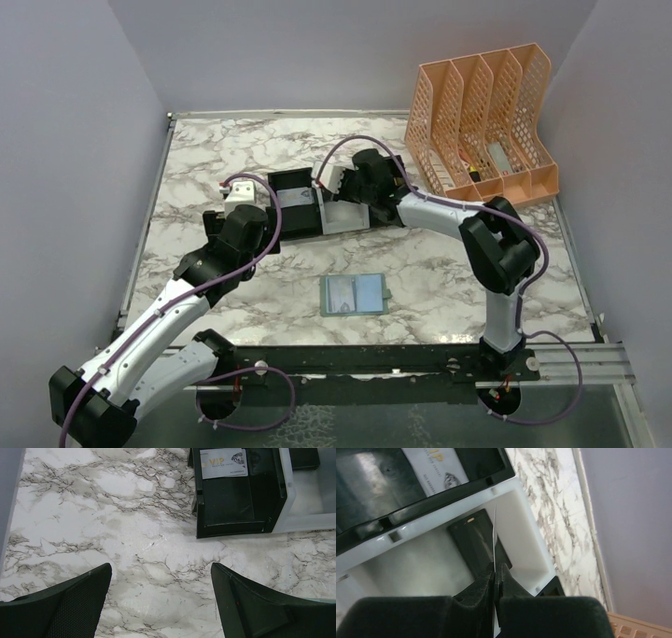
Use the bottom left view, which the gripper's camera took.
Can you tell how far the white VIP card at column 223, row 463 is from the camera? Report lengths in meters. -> 0.312 meters.
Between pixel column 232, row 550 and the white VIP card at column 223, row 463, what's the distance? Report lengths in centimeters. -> 16.0 centimeters.
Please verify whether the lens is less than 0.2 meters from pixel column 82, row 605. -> Yes.
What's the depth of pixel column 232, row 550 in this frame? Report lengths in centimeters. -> 30.0 centimeters.
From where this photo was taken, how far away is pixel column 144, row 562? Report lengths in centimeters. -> 30.5 centimeters.
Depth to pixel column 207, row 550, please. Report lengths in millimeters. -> 302 millimeters.
